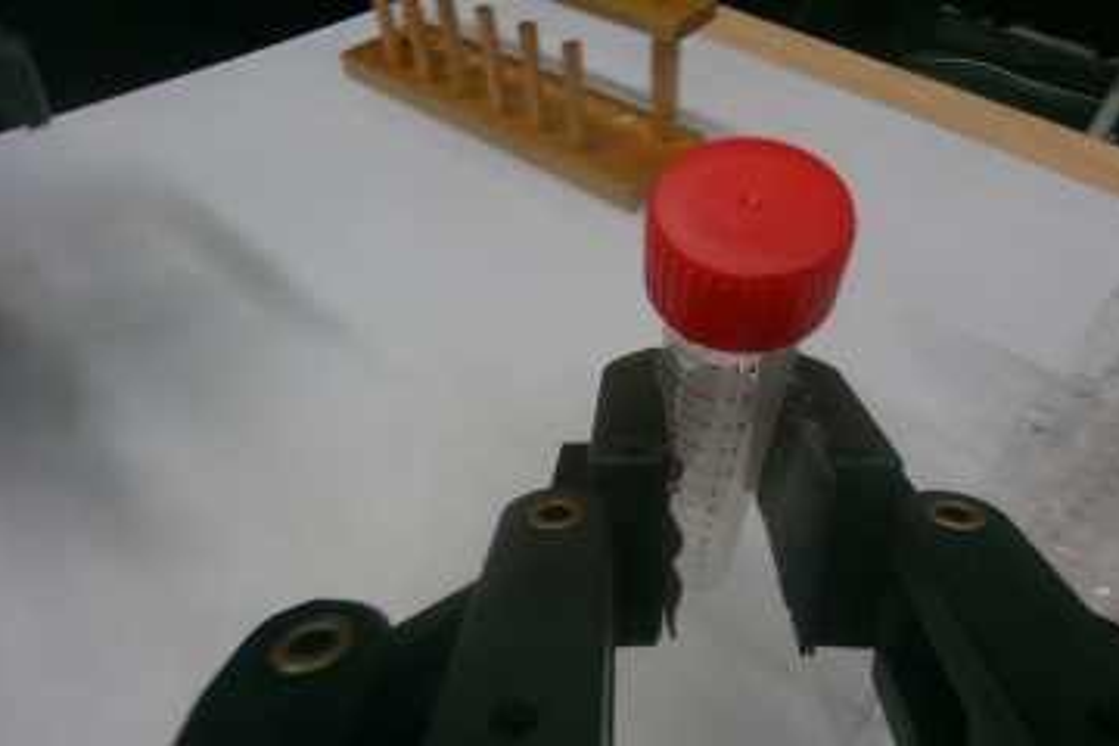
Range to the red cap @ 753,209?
62 mm.
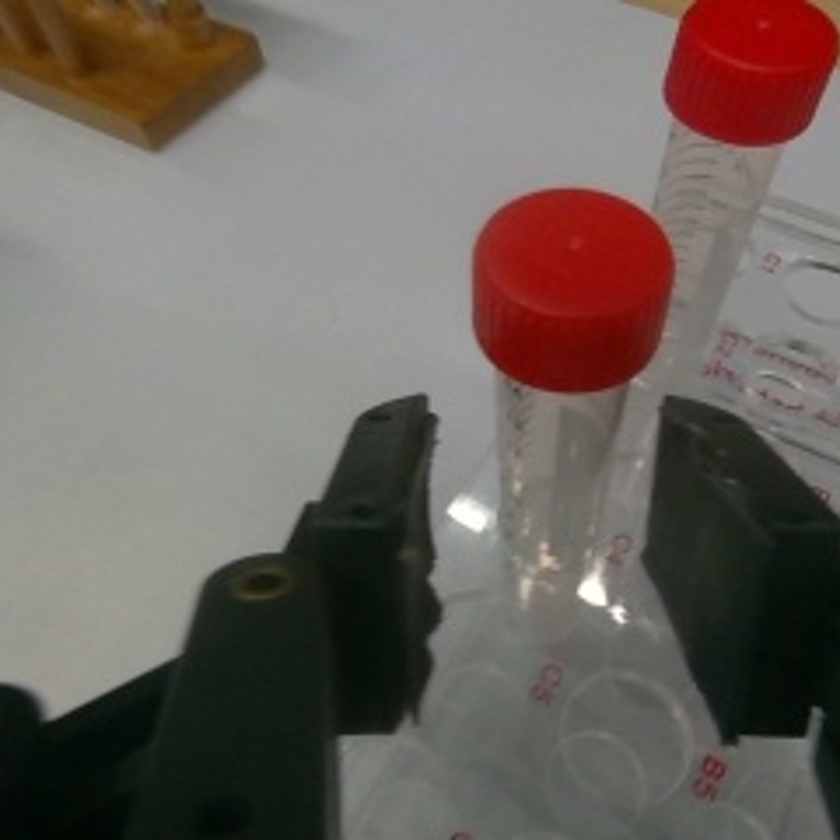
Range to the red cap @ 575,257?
61 mm.
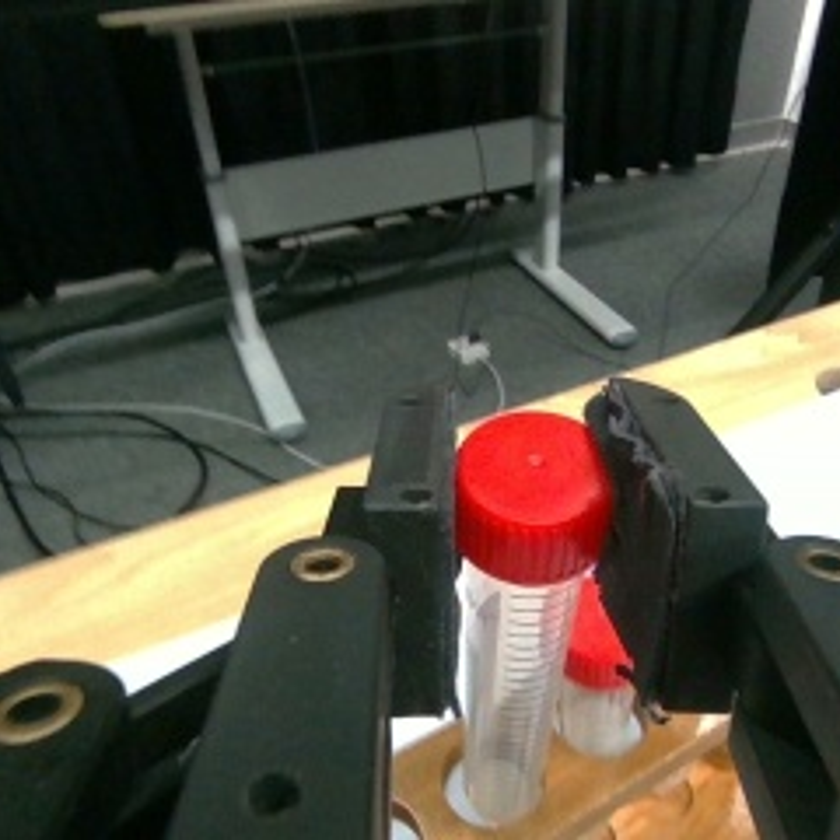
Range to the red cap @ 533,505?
80 mm.
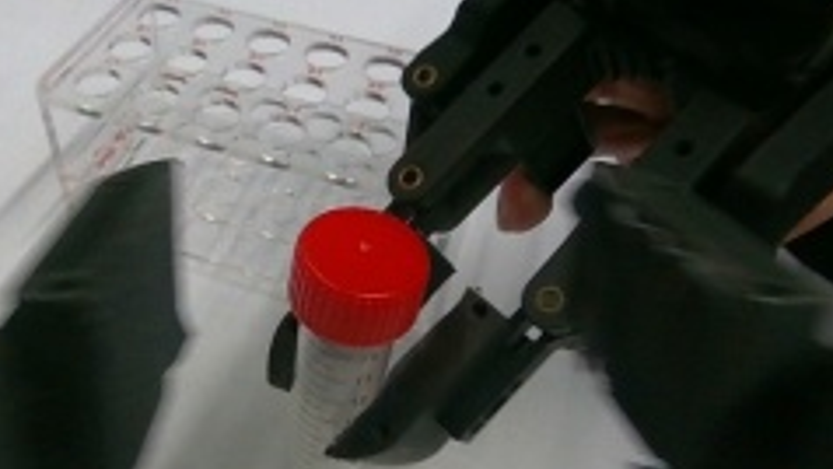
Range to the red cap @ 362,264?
118 mm.
